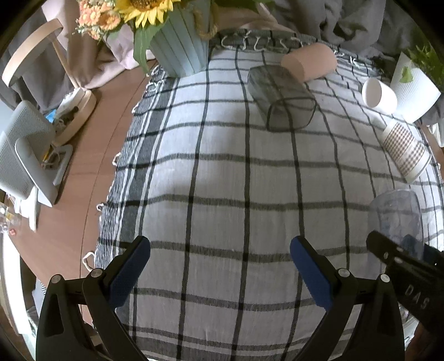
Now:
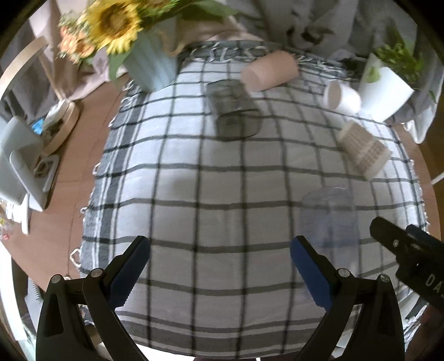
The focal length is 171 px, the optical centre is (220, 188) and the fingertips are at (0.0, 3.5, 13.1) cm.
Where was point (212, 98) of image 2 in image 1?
[258, 84]
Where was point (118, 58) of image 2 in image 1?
[150, 32]
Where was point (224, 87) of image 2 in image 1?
[272, 72]
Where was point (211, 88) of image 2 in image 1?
[255, 73]
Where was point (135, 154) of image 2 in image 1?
[166, 142]
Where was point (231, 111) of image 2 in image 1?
[285, 98]
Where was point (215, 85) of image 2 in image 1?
[260, 70]
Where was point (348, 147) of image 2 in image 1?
[391, 147]
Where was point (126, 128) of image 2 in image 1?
[152, 114]
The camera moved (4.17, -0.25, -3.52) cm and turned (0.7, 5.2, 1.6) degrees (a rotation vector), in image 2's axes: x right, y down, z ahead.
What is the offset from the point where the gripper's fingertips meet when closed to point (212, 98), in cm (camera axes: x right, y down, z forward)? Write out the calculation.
Same point in image 1: (258, 84)
Lens distortion: too large to triangulate
Depth by eye ≈ 21.7 cm
Right of the camera ≈ -1.0 cm
Down from the camera ≈ -12.7 cm
Offset = (right, down, depth) - fingertips = (-1.0, -12.7, 21.7) - (0.0, 3.5, 13.1) = (-1.0, -16.2, 8.6) cm
If I closed now, would that point be between the fingertips? no
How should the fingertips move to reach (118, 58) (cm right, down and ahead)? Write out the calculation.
Same point in image 1: (150, 32)
Lens distortion: too large to triangulate
Depth by eye ≈ 15.7 cm
Right of the camera ≈ -14.4 cm
Down from the camera ≈ -18.5 cm
Offset = (right, down, depth) - fingertips = (-14.4, -18.5, 15.7) - (0.0, 3.5, 13.1) = (-14.4, -22.0, 2.6) cm
If I closed now, would that point be between the fingertips? no
